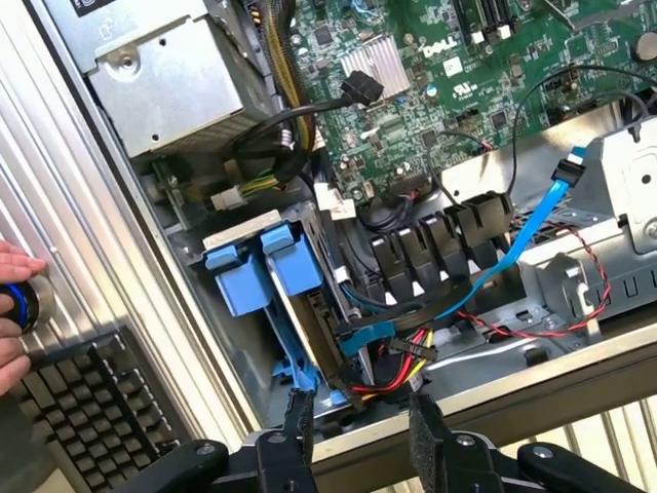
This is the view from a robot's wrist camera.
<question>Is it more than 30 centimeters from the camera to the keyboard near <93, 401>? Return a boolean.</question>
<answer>true</answer>
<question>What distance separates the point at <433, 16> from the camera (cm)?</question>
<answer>About 31.6 centimeters.</answer>
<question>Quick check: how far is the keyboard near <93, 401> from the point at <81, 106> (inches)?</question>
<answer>Straight line: 12.1 inches.</answer>
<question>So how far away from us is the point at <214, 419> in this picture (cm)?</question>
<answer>Maybe 42.6 centimeters.</answer>
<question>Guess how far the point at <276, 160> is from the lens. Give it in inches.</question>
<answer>Roughly 13.2 inches.</answer>
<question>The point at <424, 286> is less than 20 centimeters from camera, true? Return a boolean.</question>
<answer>false</answer>
